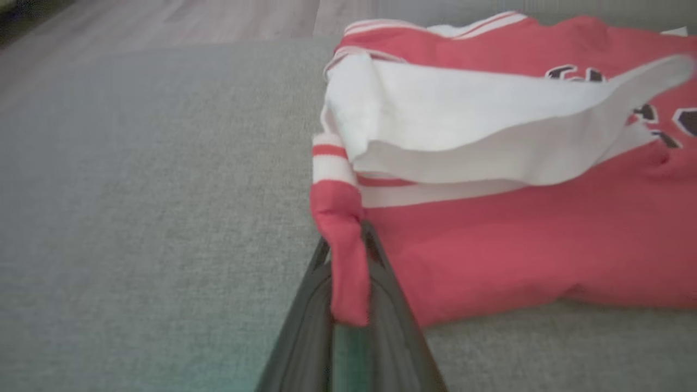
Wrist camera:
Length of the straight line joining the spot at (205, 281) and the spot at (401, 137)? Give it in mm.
89mm
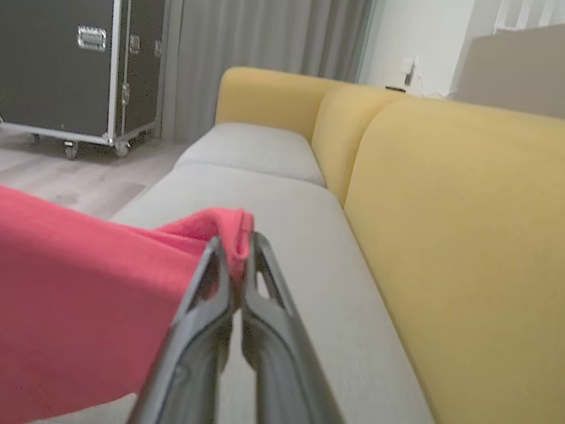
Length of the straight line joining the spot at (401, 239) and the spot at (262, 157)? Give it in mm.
930mm
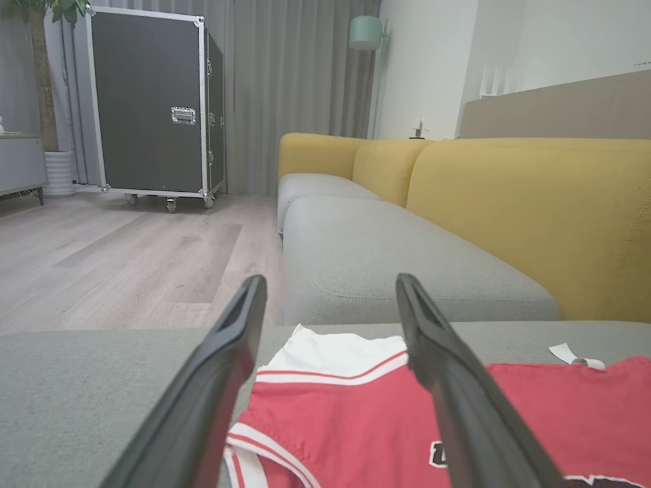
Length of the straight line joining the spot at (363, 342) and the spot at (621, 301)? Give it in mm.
628mm
